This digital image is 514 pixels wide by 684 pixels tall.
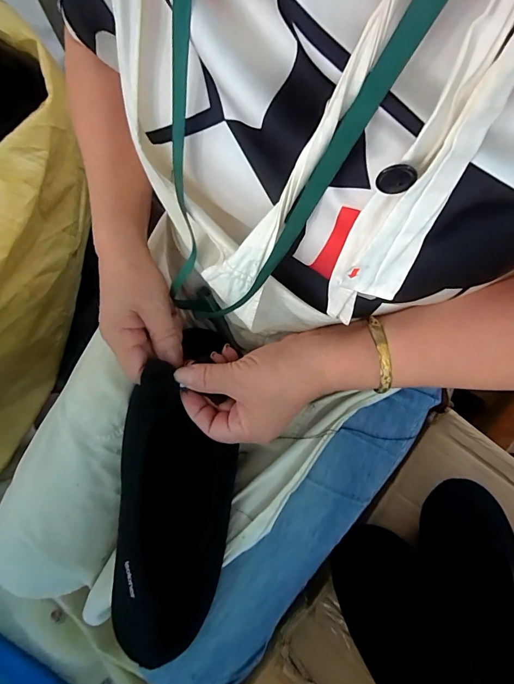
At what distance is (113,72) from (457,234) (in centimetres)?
31.9

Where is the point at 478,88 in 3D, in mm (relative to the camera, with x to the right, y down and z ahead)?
(70, -80, 121)

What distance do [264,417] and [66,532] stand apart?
21.2 centimetres

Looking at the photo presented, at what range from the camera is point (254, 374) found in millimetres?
281

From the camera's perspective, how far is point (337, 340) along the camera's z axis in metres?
0.279

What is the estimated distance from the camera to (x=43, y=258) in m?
0.568

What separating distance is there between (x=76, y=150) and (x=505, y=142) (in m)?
0.624

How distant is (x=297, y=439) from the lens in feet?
1.133

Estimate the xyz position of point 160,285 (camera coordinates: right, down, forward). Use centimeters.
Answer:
(-8.2, -4.8, 32.5)

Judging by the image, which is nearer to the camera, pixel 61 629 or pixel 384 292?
pixel 384 292

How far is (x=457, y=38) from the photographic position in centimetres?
13.1

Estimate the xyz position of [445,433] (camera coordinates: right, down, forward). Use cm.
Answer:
(24.8, 12.1, 50.4)

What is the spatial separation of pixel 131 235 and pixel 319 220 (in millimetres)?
189

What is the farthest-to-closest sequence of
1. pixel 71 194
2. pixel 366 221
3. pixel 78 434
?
pixel 71 194
pixel 78 434
pixel 366 221

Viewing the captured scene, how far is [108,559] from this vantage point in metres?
0.362

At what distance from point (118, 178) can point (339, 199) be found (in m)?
0.225

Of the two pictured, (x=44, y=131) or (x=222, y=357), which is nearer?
(x=222, y=357)

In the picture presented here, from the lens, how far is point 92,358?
0.387 m

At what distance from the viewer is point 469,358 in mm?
259

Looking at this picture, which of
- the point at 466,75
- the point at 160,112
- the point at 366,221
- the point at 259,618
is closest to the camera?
the point at 466,75

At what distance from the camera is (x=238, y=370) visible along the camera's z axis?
28.7cm

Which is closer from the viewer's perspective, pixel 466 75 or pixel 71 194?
pixel 466 75

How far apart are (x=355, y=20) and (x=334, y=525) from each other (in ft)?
1.141
